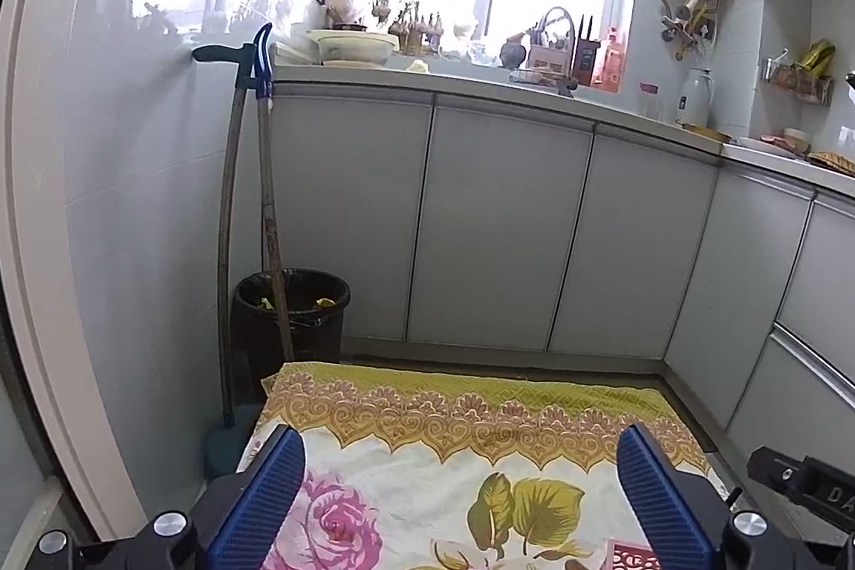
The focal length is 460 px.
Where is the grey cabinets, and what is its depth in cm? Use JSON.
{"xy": [501, 225], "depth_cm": 112.2}
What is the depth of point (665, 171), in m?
1.099
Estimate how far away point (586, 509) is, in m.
0.474
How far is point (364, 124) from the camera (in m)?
0.983
